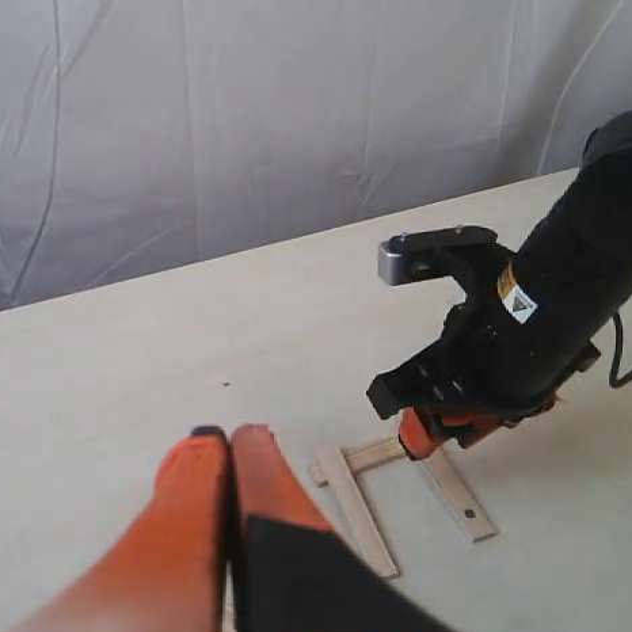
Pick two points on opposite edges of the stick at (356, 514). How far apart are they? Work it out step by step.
True size ≈ 11.0 cm
Opposite edges: (324, 446), (387, 578)
Apparent size = √((387 - 324)² + (578 - 446)²) = 146 px
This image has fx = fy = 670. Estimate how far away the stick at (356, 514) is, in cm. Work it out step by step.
Depth = focal length · true size / apparent size = 670 · 11.0 / 146 = 50.5 cm
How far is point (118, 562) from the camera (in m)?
0.074
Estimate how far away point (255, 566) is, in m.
0.075
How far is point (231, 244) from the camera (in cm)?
92.9
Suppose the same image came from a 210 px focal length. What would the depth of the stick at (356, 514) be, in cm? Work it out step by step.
Depth = focal length · true size / apparent size = 210 · 11.0 / 146 = 15.8 cm
